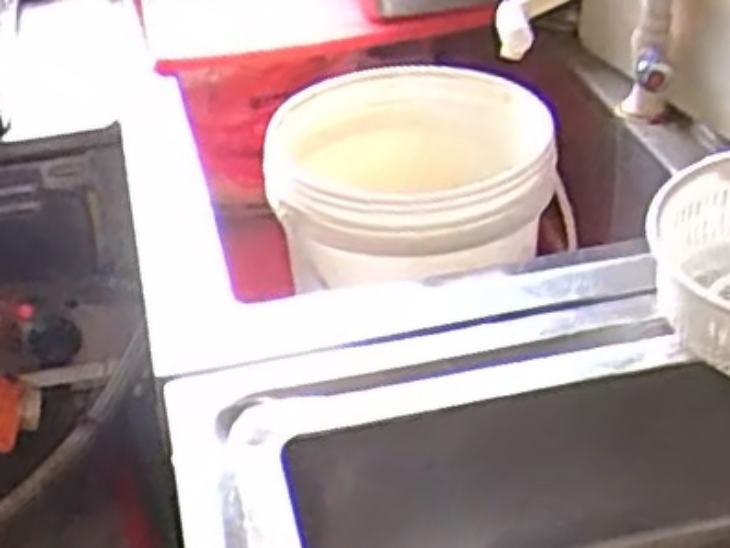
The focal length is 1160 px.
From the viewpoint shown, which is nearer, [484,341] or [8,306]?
[484,341]

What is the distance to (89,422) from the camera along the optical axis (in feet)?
4.453

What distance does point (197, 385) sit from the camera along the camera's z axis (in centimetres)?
85.3

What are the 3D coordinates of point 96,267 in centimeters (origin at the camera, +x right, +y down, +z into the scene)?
(-30.3, -0.7, 129.9)

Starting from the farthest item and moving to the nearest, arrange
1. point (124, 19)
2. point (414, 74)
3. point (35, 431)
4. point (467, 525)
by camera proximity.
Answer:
point (124, 19)
point (35, 431)
point (414, 74)
point (467, 525)

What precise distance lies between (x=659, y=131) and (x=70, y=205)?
2.054 feet

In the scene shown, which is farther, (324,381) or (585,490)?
(585,490)

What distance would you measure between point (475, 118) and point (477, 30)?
0.839 feet

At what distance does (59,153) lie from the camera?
3.974ft

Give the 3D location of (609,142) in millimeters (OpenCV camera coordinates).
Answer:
(260, -140, 1249)

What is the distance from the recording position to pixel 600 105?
4.052 feet

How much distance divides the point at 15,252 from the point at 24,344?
0.399 feet

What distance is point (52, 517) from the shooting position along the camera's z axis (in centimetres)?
151.0

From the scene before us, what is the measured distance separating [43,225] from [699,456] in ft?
2.387

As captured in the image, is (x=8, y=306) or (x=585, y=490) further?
(x=8, y=306)

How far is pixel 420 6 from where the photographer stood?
1431mm

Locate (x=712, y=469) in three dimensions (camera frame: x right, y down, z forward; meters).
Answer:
(0.281, 0.159, 0.945)

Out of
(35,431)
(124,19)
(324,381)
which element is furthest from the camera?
(124,19)

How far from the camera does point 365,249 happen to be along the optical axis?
40.71 inches

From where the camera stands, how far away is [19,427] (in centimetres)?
135.0

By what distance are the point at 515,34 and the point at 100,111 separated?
48.5 centimetres

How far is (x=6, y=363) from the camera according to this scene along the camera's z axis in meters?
1.341

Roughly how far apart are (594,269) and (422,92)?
0.347 metres
